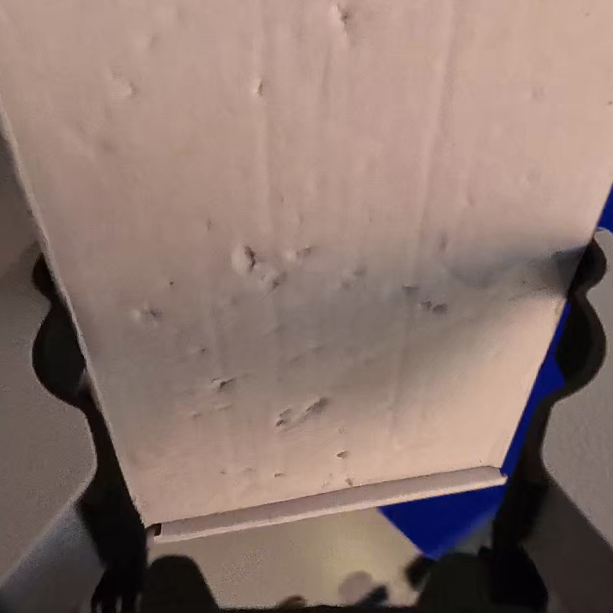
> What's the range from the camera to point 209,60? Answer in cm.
7.7
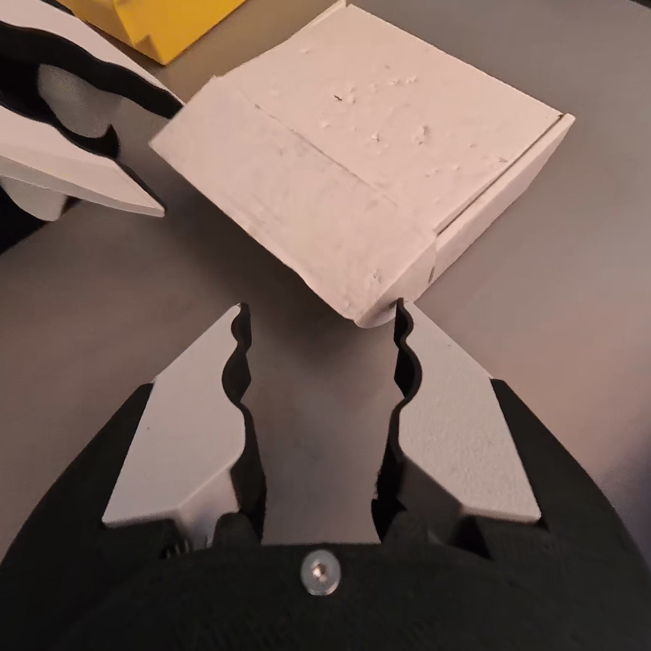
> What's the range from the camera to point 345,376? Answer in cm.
18.9
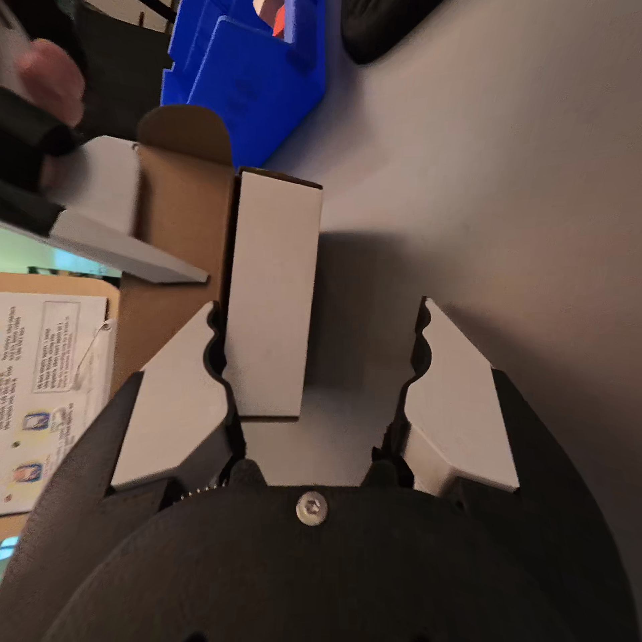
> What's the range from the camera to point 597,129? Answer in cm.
11.1
